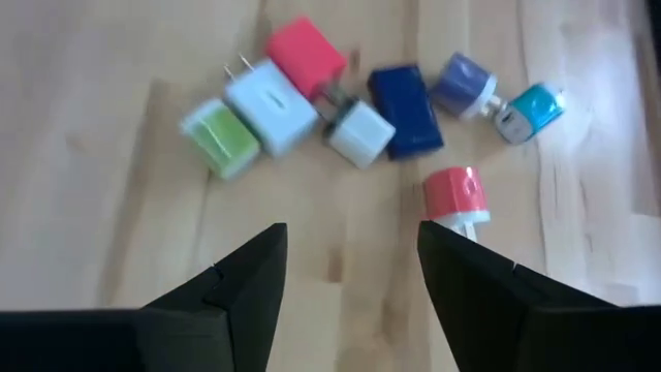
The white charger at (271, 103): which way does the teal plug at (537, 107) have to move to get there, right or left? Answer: left
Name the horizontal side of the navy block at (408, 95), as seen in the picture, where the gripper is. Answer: left
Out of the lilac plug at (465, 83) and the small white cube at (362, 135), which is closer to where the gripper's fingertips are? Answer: the small white cube
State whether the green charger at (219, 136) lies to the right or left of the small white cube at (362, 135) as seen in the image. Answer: left
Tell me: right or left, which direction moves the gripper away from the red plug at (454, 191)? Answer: left
